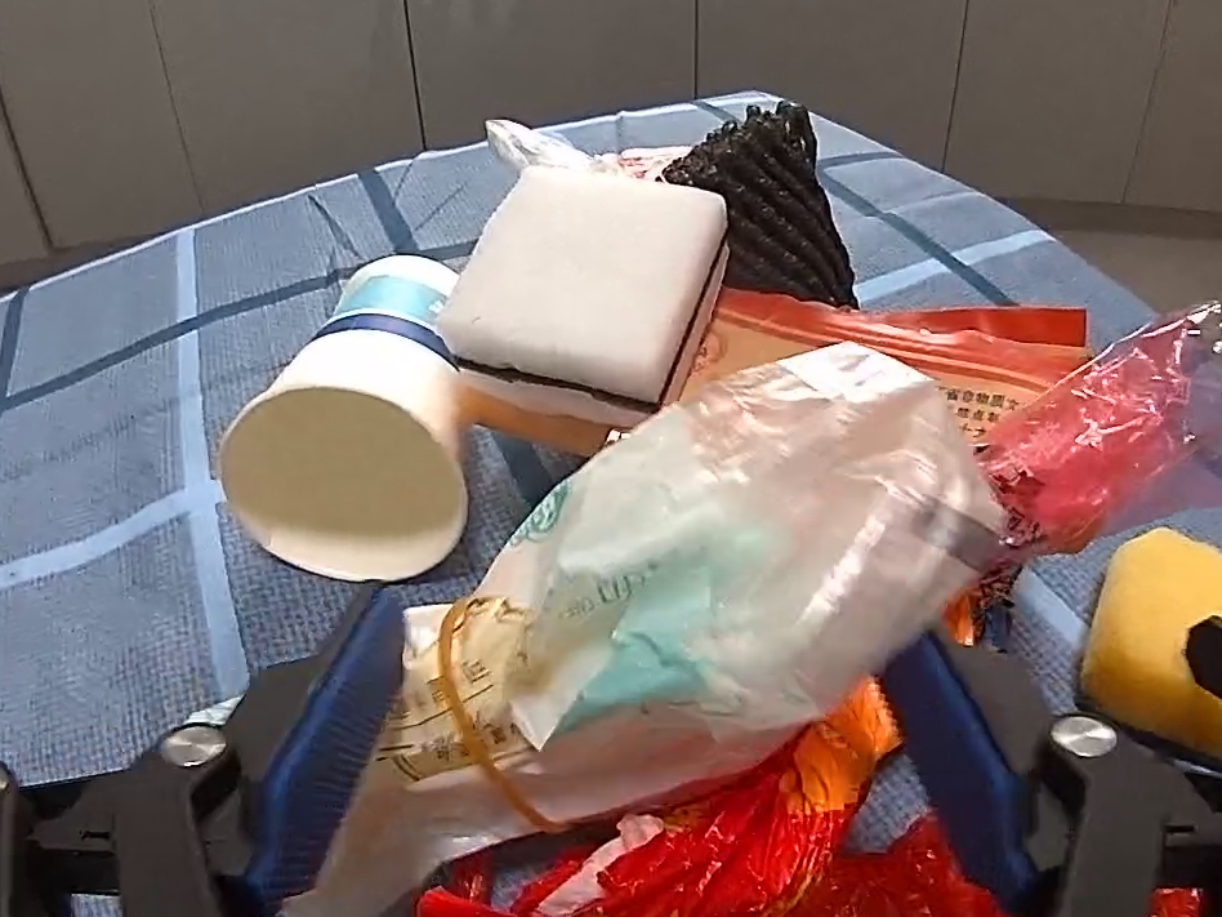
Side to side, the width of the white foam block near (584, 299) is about 5.7 cm.
